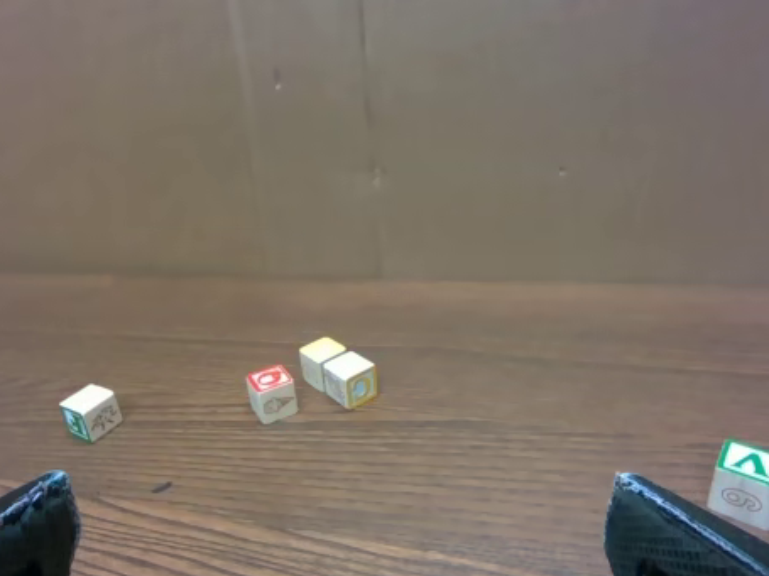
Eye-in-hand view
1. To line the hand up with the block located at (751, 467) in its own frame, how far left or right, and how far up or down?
22.2 cm right and 13.2 cm down
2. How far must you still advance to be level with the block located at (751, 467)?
approximately 16.0 cm
